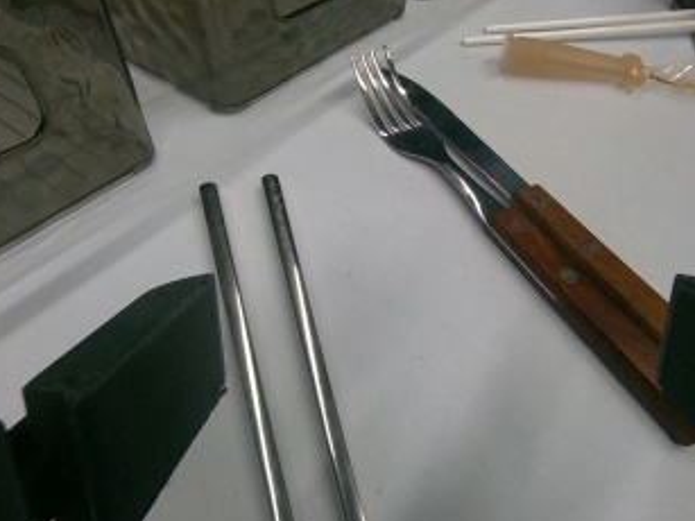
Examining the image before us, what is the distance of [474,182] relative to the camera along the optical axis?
19.9 cm

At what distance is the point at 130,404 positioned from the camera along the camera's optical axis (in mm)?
69

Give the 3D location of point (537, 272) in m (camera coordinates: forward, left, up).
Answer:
(0.168, -0.067, -0.004)

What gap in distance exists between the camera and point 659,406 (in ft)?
0.45

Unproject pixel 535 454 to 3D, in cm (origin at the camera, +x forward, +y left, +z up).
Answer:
(13.5, -5.4, -5.5)

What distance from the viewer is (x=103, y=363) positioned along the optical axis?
67 millimetres

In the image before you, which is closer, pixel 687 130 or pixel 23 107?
pixel 23 107

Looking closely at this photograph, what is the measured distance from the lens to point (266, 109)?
0.772 feet

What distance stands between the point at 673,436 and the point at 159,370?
0.14m

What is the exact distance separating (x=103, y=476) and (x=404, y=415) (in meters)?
0.09

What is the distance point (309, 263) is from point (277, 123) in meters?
0.08

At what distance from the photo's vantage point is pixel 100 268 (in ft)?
0.57

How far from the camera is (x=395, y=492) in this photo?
0.13m

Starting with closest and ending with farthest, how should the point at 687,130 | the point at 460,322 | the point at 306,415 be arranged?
the point at 306,415, the point at 460,322, the point at 687,130

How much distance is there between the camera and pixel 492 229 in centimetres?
18.3

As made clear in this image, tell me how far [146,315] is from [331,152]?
150 mm

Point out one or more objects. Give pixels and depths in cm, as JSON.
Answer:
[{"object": "knife", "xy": [460, 146], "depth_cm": 21.4}, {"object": "fork", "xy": [404, 116], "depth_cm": 22.9}]

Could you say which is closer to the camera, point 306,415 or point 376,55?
point 306,415
